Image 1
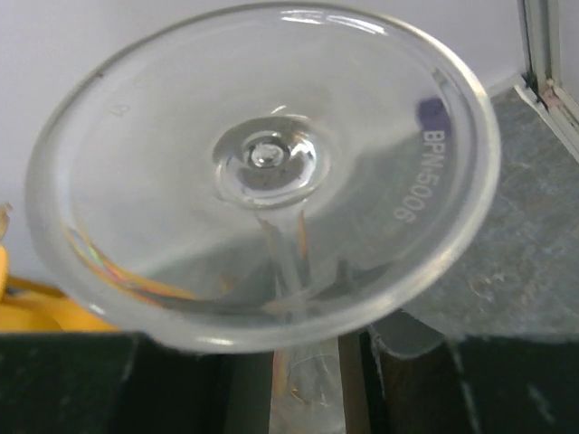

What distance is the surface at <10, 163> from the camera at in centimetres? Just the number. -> 53.4
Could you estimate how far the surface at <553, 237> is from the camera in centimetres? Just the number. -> 39.2
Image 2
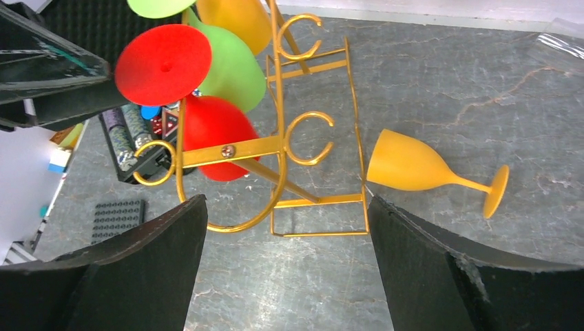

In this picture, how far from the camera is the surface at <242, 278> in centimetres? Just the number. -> 53.1
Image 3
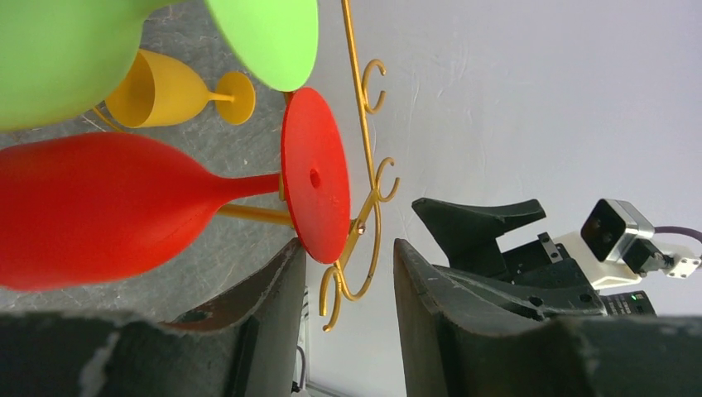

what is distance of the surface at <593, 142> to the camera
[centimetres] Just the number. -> 57.6
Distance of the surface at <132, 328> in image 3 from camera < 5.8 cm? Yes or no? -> Yes
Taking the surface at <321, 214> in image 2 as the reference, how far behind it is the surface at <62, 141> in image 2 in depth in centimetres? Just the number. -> 26.7
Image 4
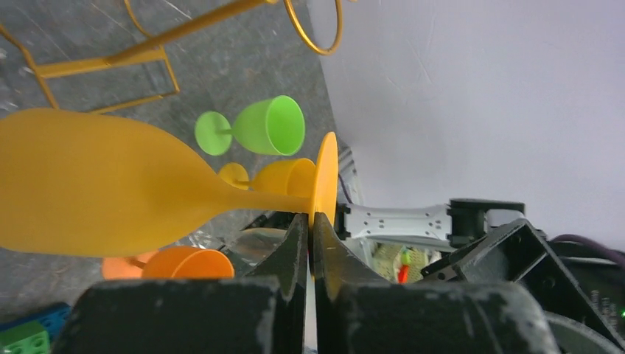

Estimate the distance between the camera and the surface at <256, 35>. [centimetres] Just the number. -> 63.0
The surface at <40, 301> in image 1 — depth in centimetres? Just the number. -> 32.2
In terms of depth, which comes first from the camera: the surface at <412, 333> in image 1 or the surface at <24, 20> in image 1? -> surface at <412, 333> in image 1
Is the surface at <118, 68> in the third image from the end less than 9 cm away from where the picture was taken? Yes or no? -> No
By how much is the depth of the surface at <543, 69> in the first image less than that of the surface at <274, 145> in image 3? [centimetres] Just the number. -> 21.0
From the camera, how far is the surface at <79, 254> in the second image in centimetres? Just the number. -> 7.9
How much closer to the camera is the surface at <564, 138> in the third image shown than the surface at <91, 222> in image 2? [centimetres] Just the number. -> 9.4
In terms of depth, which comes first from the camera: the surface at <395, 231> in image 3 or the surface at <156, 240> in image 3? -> surface at <156, 240> in image 3
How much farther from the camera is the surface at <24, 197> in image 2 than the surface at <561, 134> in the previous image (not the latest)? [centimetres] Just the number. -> 16.5
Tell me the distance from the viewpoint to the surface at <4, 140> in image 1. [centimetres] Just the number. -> 50.5
